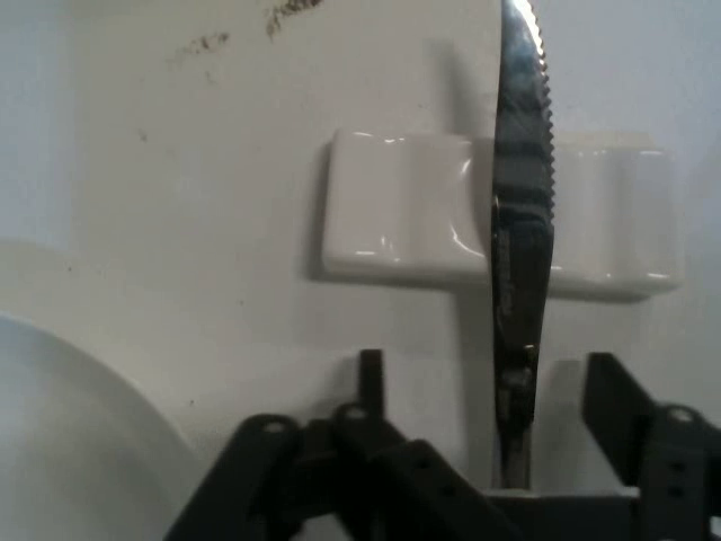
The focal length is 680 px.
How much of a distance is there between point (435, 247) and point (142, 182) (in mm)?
93

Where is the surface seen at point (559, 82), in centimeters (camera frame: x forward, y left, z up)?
(22.0, -6.4, 6.0)

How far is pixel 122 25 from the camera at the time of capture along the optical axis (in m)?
0.22

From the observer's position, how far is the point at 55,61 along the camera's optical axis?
8.47 inches

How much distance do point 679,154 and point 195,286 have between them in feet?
0.52

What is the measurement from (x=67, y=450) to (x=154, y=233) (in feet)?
0.22

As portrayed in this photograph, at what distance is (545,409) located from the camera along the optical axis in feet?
0.69

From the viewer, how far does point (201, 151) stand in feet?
0.70

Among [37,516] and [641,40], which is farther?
[641,40]

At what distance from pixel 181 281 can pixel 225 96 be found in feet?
0.20

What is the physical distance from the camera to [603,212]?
0.654ft

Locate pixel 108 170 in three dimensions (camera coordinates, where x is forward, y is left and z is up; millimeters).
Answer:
(212, 78, 31)

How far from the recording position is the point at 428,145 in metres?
0.20

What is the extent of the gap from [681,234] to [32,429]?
0.19 m

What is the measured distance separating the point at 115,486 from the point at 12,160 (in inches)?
4.08

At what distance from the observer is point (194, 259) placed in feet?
0.69

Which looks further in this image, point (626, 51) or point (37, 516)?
point (626, 51)

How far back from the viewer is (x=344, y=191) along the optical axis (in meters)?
0.20

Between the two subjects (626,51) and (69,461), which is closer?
(69,461)

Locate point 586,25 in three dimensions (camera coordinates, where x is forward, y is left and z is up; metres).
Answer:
(0.222, -0.073, 0.079)

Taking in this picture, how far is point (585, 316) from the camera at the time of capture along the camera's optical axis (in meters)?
0.21
